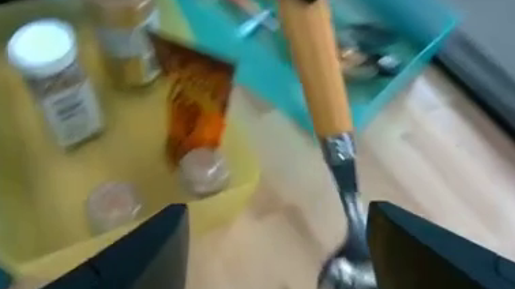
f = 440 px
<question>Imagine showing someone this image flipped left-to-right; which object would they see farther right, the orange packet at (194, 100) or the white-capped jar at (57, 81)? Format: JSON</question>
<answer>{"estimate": "the white-capped jar"}</answer>
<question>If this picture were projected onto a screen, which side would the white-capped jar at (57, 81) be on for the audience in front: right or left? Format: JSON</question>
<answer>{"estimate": "left"}</answer>
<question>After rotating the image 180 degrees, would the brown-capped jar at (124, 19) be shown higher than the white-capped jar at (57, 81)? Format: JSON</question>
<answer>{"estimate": "no"}</answer>
